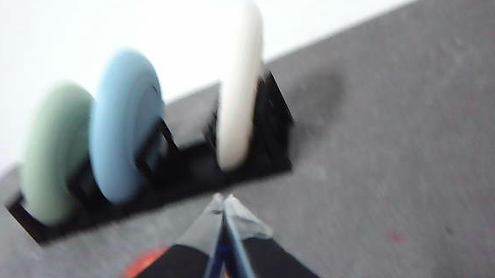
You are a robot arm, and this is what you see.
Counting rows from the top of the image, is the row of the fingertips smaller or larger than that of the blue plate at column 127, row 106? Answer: The row number is larger for the fingertips.
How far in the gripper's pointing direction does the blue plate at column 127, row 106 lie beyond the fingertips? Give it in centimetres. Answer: Still 31.0 centimetres.
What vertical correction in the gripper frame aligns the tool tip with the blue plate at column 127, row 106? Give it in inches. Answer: Move the gripper 2.4 inches down.
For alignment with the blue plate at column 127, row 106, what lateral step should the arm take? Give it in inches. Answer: About 4.3 inches left, I think.
